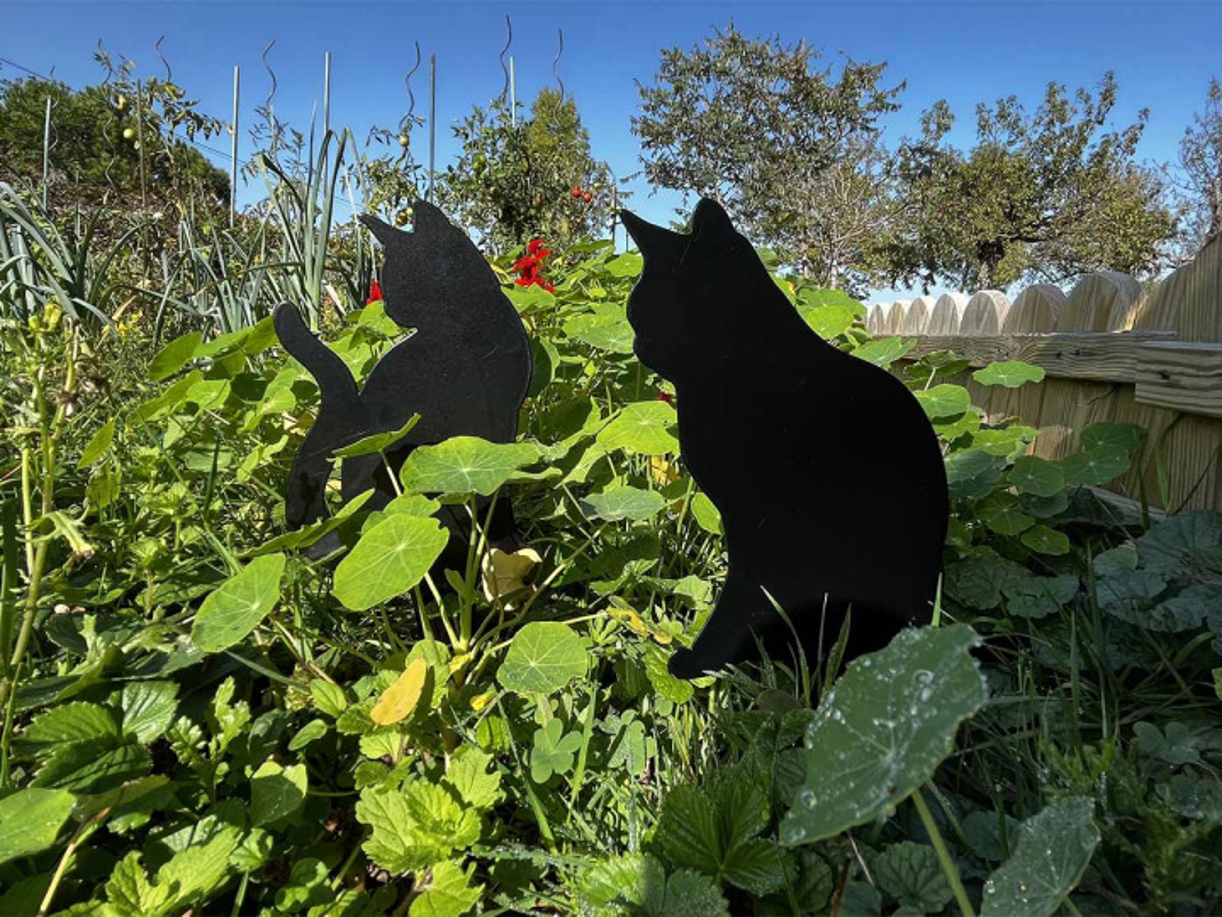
<question>Camera-wise, the nasturtium leaf at (885, 731) or the black cat silhouette at (788, 452), which is closer?</question>
<answer>the nasturtium leaf</answer>
<question>camera to the spot at pixel (379, 547) distance pls</question>
<answer>0.492 m</answer>
<question>Relative to the spot at pixel (752, 464), how far back does the spot at pixel (944, 405) sit?</question>
<answer>0.201 m</answer>
<question>I want to know how far the spot at pixel (384, 552) is from the camera.</question>
<answer>0.489 m</answer>
<question>Calculate the distance from the black cat silhouette at (788, 452) to the spot at pixel (944, 405).</question>
<answer>0.266 m</answer>
